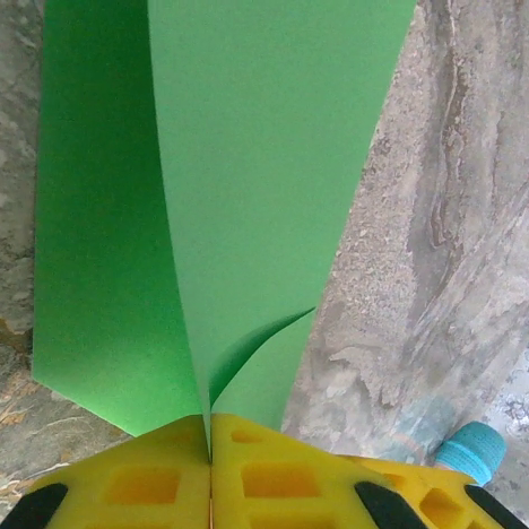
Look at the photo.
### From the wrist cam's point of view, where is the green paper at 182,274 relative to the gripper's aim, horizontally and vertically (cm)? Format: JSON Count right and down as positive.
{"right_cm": -0.6, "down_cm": -3.0}

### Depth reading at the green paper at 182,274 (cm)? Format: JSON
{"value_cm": 9.5}

